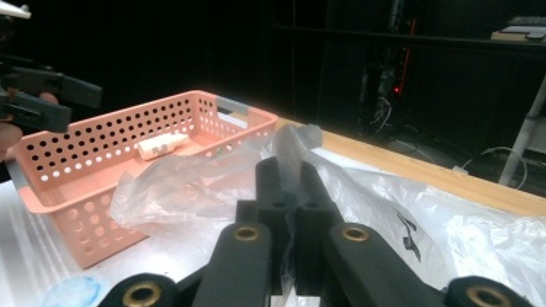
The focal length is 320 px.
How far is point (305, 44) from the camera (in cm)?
138.9
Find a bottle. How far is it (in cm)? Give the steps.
Location: (157, 146)
Edges: (139, 152), (186, 137)
Size in the image = √((186 - 139)² + (152 - 137)²) = 49 px
Actual size ≈ 8.0 cm
Distance from the camera = focal length × actual size / size in the image = 320 × 8.0 / 49 = 52.2 cm
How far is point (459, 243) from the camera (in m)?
0.29
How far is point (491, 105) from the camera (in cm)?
145.7
